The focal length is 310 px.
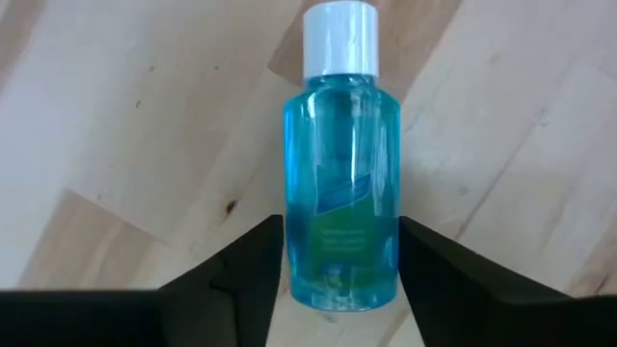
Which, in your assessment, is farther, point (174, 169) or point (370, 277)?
point (174, 169)

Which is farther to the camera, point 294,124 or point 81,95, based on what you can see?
point 81,95

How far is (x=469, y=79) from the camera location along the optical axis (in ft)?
0.344

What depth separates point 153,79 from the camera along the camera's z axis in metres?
0.108

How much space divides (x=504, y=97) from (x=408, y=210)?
0.050m

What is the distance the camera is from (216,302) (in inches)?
2.04

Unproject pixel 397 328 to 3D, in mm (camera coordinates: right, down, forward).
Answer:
(33, 57, 116)

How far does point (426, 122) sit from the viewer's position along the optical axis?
107 millimetres

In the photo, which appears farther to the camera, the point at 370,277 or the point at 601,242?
the point at 601,242

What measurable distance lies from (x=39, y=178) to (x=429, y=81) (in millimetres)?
144

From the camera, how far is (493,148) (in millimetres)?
107

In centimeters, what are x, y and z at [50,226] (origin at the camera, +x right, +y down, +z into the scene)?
(-9.6, 1.9, 11.6)

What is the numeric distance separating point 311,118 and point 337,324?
7.8 cm

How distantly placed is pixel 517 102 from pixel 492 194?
3.2 centimetres

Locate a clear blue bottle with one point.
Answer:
[339, 193]

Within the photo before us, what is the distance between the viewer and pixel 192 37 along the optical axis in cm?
10.6

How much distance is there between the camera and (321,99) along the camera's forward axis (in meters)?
0.084

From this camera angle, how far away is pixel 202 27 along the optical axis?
4.16 inches
